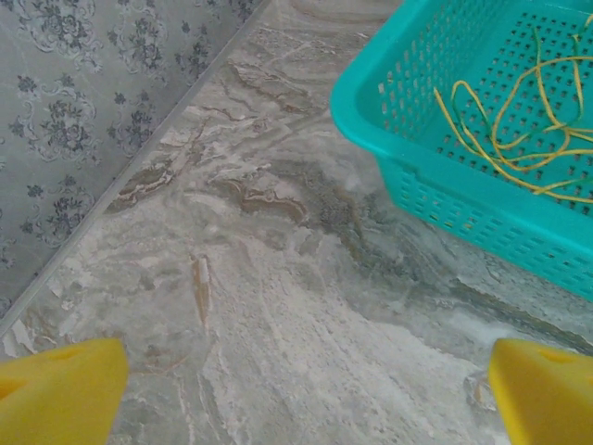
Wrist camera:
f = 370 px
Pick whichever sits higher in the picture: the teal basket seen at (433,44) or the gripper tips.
the teal basket seen at (433,44)
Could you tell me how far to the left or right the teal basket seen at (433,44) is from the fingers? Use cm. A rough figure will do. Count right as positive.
9
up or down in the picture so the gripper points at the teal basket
up
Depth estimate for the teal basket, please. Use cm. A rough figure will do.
25
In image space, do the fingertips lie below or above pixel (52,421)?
above
